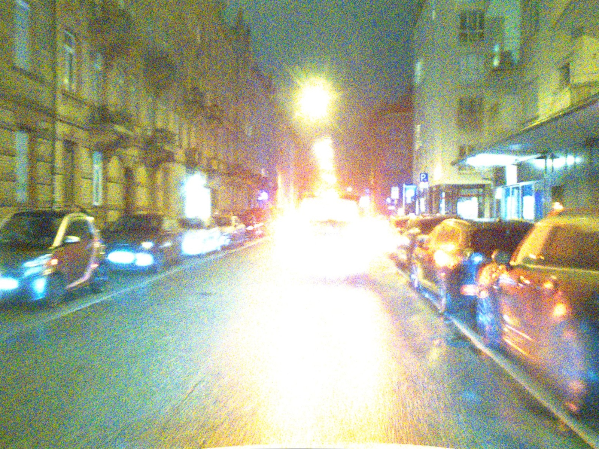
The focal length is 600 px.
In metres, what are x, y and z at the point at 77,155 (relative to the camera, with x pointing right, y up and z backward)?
(-7.95, 2.37, -21.64)

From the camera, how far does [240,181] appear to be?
56.2 meters

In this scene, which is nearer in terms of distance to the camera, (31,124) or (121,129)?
(31,124)

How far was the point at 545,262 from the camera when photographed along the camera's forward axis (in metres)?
5.94

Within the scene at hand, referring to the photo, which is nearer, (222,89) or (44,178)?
(44,178)

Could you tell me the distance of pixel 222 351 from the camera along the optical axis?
6962mm

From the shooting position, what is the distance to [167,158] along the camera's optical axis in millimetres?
30753

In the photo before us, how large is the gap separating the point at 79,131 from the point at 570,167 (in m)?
16.5

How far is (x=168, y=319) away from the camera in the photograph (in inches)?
345

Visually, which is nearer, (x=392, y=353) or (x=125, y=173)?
(x=392, y=353)

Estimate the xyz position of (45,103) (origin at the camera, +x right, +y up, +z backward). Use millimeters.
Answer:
(-8005, 3639, -19026)

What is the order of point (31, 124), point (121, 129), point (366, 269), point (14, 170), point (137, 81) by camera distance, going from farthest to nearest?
point (137, 81)
point (121, 129)
point (31, 124)
point (14, 170)
point (366, 269)

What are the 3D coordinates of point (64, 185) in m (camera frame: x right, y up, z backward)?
(-7.92, 1.26, -20.37)

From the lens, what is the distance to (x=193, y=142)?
3846 centimetres

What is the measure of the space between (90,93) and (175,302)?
14724 mm

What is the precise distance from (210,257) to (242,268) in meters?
4.19

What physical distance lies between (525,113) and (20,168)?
17107 millimetres

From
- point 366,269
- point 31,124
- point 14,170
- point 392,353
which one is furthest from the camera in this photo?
point 31,124

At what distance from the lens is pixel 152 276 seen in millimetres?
14546

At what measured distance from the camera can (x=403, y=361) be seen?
252 inches

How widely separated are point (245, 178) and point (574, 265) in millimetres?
51724

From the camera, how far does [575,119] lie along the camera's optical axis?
1487 centimetres

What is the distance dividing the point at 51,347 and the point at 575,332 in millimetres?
5674
